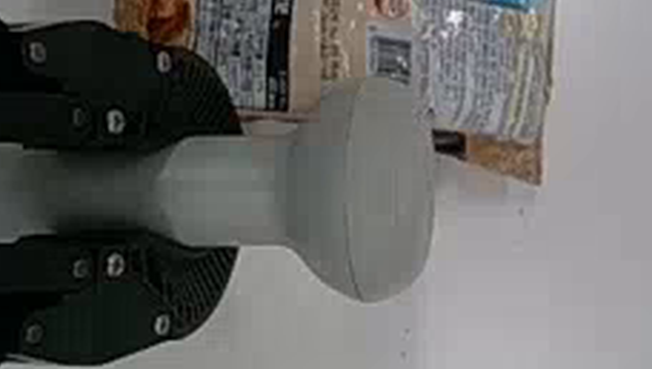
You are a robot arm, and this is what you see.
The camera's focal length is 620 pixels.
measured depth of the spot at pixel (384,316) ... 12.0 inches
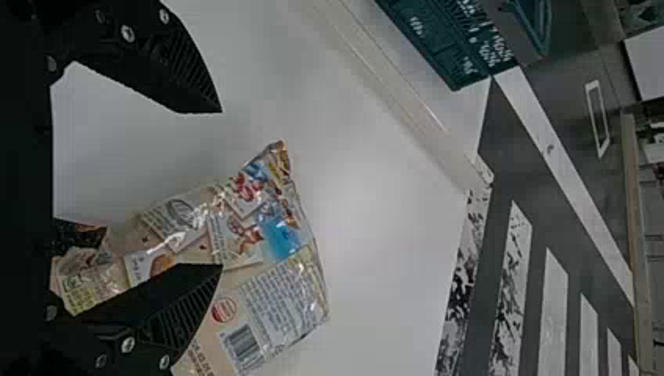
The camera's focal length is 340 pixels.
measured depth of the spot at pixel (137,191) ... 10.5 inches
